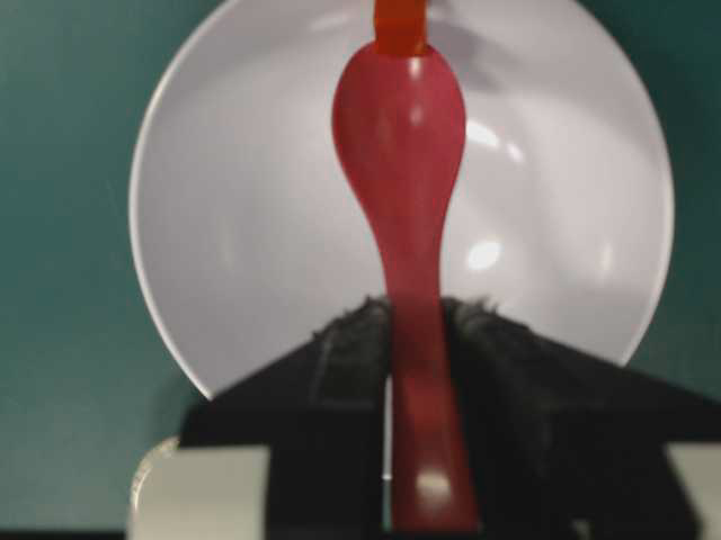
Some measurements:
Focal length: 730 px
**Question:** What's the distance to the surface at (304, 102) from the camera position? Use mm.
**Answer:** 243 mm

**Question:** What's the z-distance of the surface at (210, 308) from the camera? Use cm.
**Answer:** 23 cm

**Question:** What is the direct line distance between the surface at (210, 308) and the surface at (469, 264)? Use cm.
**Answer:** 9 cm

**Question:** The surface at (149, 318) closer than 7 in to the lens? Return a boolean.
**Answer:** false

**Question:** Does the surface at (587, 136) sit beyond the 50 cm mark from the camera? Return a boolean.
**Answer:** false

